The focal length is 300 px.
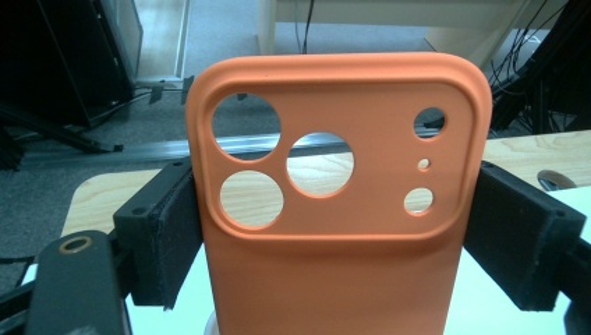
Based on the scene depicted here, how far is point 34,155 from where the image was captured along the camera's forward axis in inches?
43.92

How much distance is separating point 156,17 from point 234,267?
2305 millimetres

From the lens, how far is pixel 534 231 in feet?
0.201

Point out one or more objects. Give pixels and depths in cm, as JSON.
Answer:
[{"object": "orange phone case", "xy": [335, 231], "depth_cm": 7.9}]

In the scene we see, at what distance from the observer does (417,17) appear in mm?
1394

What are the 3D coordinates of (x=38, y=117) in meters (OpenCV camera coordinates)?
(-0.869, -0.168, 1.014)

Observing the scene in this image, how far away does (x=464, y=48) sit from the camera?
5.593 ft

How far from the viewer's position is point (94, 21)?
1027 millimetres

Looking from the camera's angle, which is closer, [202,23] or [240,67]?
[240,67]

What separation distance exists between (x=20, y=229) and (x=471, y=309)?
121.3 cm

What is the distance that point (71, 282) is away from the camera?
0.171 feet

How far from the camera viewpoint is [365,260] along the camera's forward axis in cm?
8.1

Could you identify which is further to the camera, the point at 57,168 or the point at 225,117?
the point at 225,117

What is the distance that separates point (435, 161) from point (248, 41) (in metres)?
1.971

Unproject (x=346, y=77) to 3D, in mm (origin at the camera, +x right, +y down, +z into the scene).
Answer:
(11, -19, 64)

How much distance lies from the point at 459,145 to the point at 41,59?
3.792 feet

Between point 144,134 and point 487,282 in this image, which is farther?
point 144,134

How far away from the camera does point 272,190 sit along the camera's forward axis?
0.326 m
